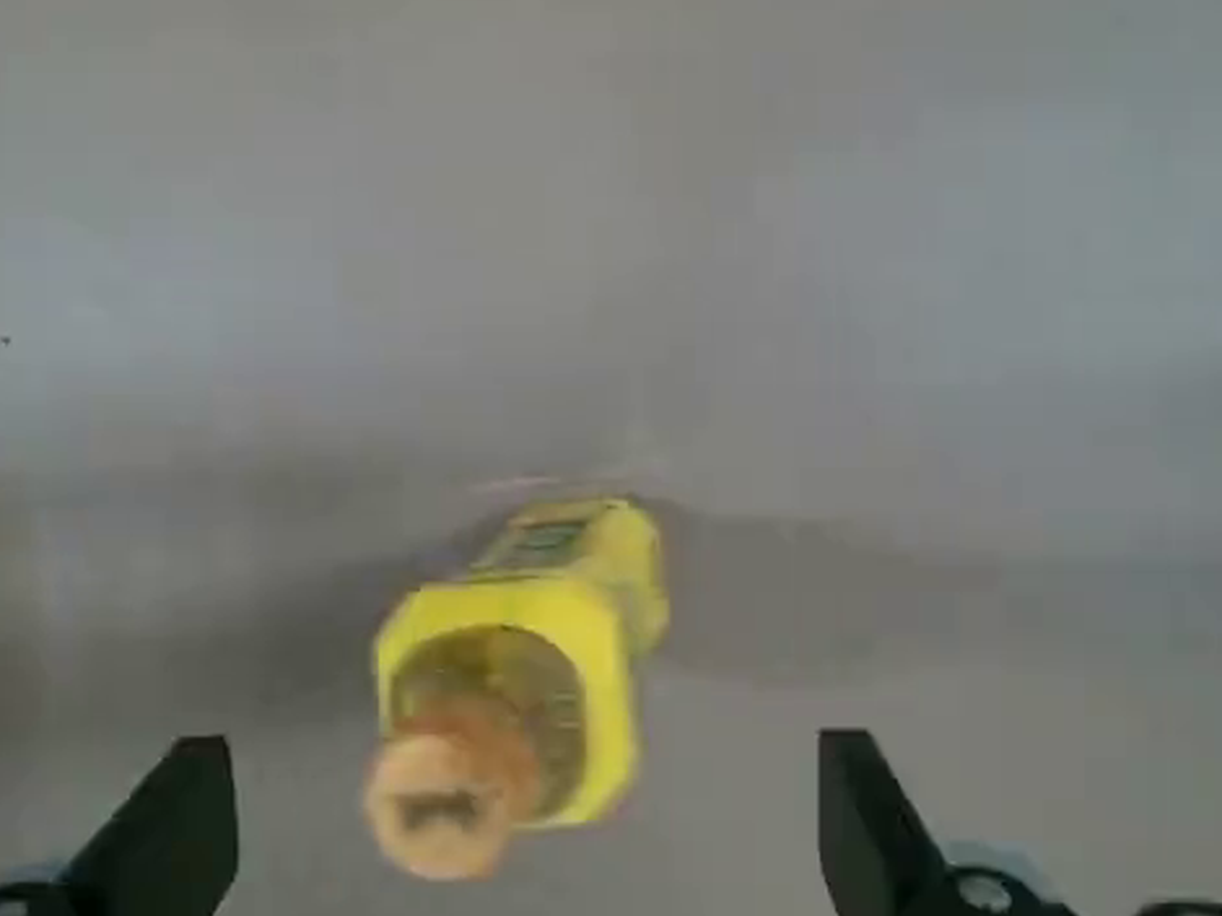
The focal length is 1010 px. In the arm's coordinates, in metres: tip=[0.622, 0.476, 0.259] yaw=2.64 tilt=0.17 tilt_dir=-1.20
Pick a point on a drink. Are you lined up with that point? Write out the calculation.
Drink: at (522, 670)
Where the gripper would land: (598, 623)
Offset right in the image ≈ -0.015 m
Offset up in the image ≈ -0.007 m
Image right, in the arm's axes = (cos(yaw), sin(yaw)) = (cos(2.64), sin(2.64)) = (-0.877, 0.481)
Image up, in the arm's axes = (-sin(yaw), cos(yaw)) = (-0.481, -0.877)
Move = offset right · image right + offset up · image up = -0.015 · (-0.877, 0.481) + (-0.007) · (-0.481, -0.877) = (0.017, -0.001) m
Goal = tip + move = (0.622, 0.476) + (0.017, -0.001) = (0.639, 0.475) m
Distance to move = √(0.017² + (-0.001)²) = 0.017 m
Lined up (within 0.02 m)? 0.017 < 0.02, so yes
